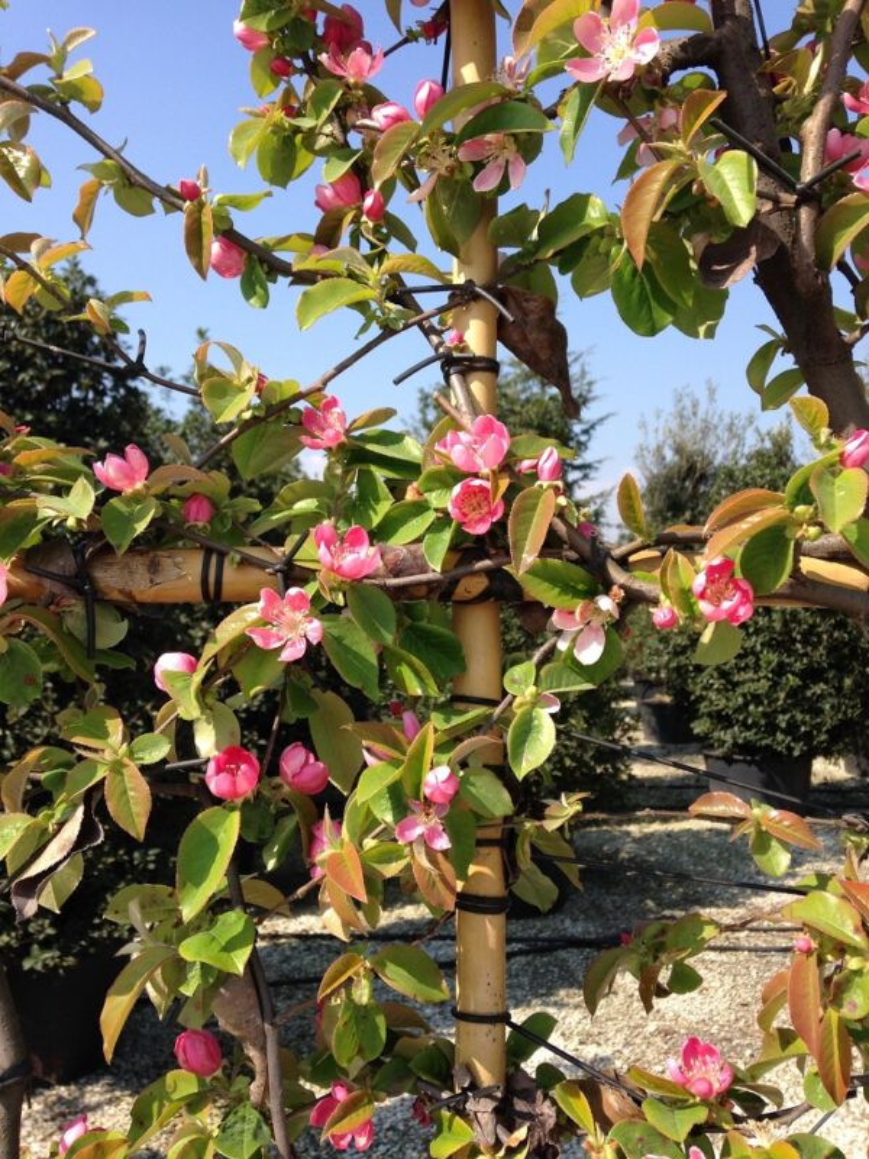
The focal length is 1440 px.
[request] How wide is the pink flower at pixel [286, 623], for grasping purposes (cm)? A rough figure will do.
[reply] about 4 cm
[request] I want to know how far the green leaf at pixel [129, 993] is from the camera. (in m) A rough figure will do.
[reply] about 0.80 m
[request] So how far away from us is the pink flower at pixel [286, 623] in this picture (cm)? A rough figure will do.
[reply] about 79 cm
